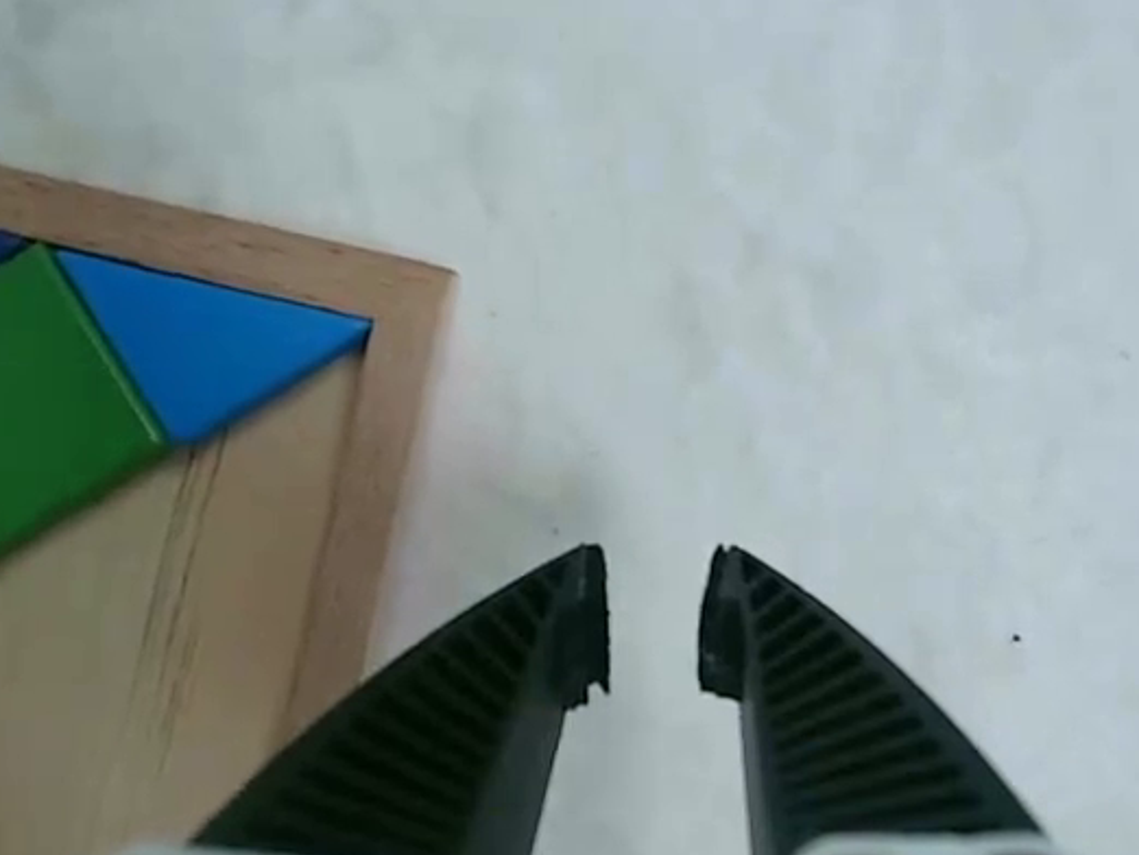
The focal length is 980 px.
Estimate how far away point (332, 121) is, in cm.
15.1
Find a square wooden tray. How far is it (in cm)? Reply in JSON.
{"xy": [400, 461], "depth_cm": 14.8}
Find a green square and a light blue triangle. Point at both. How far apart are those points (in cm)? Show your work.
Green square: pixel (18, 395), depth ≈ 14.1 cm
Light blue triangle: pixel (204, 339), depth ≈ 14.3 cm
Offset across the image ≈ 2.7 cm
Depth offset = 14.3 - 14.1 = 0.2 cm
Straight-line distance = √(offset across the image² + depth offset²) = √(2.7² + 0.2²) = 2.7 cm
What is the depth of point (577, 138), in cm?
15.0
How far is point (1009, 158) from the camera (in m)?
0.150
